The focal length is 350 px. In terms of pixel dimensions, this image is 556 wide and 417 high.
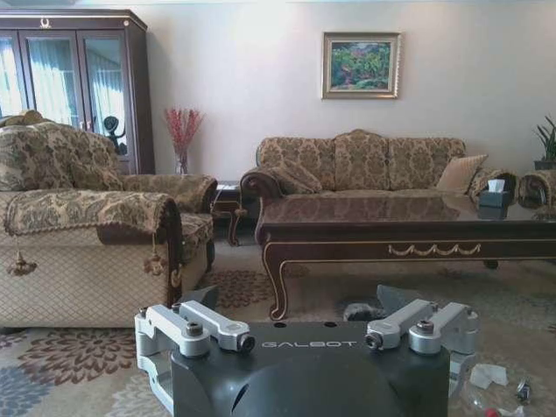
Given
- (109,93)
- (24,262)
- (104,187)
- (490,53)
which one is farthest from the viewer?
(490,53)

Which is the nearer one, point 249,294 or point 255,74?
point 249,294

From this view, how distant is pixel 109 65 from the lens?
3.144 meters

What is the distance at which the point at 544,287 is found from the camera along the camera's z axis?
6.740 feet

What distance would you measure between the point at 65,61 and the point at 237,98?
5.218 feet

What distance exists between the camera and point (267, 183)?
2.789 m

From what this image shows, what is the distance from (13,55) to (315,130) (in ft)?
9.356

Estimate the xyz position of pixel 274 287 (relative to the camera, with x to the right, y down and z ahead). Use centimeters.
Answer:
(-1.7, 38.7, 167.7)

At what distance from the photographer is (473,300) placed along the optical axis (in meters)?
1.902

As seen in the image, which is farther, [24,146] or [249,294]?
[249,294]

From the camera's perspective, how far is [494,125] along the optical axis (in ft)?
11.664

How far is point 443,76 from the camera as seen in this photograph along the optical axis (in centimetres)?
348.9

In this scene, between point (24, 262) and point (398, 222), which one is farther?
point (398, 222)

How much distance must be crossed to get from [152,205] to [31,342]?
2.821 feet

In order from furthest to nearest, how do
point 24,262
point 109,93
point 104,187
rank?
point 109,93 > point 104,187 > point 24,262

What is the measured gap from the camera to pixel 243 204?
9.783ft

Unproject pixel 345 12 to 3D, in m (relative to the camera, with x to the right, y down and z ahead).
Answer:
(0.665, -1.931, 3.398)

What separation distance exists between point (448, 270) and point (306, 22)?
2.658 metres

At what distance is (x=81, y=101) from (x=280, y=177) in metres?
1.985

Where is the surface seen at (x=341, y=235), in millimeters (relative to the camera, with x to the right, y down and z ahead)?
(297, 126, 1622)

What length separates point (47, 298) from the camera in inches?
58.86

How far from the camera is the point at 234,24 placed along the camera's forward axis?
134.80 inches

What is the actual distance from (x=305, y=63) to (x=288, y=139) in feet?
2.685
